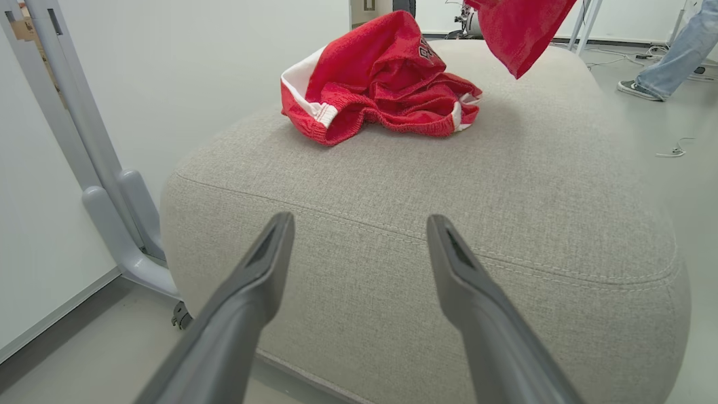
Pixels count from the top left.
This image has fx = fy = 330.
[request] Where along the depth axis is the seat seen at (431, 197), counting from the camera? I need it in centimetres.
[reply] 28.8 cm
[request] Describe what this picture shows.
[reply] A two-fingered gripper faces a beige-grey upholstered seat with a crumpled red and white garment on it, while more red fabric hangs above and a person's leg in jeans is visible in the background.
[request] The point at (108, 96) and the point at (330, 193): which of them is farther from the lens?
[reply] the point at (108, 96)
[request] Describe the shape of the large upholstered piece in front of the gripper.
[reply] It is a broad, blocky form with rounded corners and edges.
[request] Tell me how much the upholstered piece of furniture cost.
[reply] Can't tell from the photo.
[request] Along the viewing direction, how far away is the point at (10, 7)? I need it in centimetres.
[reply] 39.8 cm
